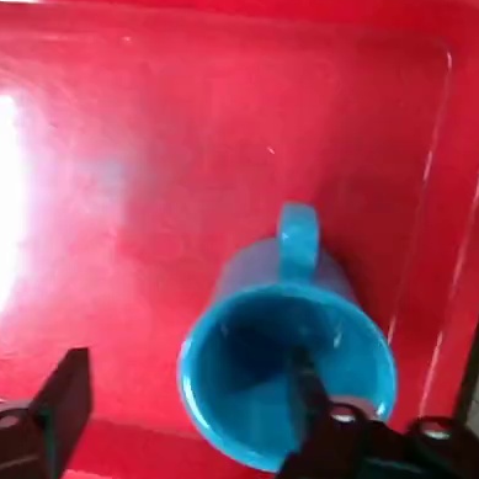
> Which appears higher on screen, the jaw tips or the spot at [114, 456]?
The jaw tips
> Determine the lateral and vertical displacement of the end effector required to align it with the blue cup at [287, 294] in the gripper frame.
Right by 33mm and up by 19mm
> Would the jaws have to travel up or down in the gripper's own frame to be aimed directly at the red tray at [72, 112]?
Up
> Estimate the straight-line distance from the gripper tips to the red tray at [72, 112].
About 132mm
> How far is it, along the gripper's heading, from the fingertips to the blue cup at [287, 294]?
About 11mm
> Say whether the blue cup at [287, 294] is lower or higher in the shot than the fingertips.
Higher
